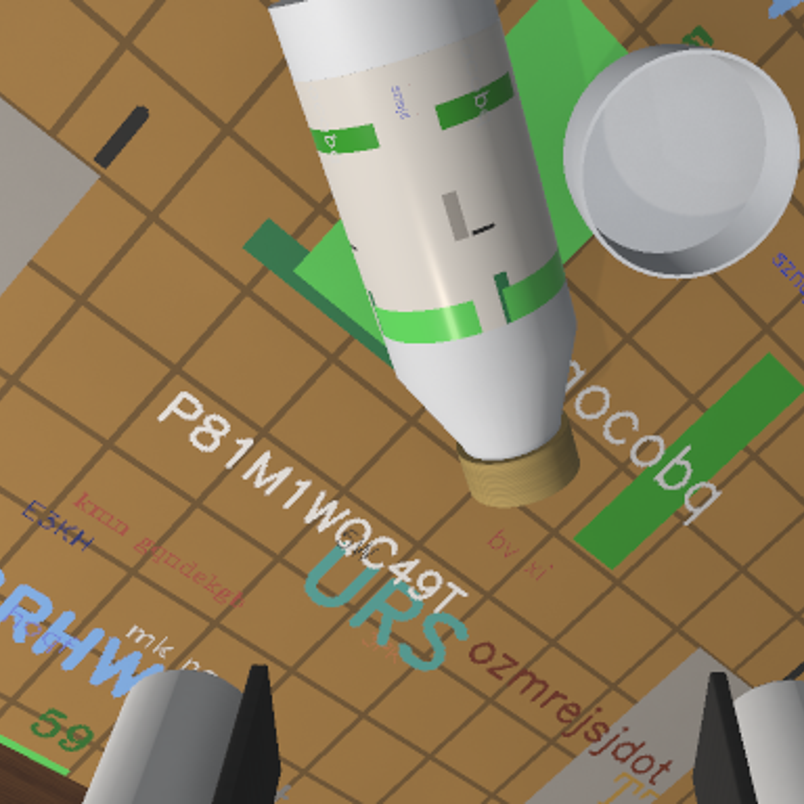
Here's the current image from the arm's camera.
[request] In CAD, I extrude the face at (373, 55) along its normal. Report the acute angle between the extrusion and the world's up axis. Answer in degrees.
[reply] 13
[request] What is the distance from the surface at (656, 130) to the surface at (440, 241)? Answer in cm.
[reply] 7.3
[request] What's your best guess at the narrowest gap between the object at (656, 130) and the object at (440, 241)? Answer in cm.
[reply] 0.8
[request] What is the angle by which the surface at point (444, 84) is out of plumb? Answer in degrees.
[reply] 73
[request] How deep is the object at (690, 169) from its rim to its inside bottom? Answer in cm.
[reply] 1.7
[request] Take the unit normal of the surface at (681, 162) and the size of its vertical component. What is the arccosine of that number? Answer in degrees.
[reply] 0
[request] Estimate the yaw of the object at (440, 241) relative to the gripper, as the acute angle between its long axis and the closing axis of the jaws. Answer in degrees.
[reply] 74
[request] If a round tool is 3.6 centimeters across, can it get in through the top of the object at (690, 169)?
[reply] yes
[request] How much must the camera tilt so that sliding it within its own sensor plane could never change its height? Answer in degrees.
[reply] 25
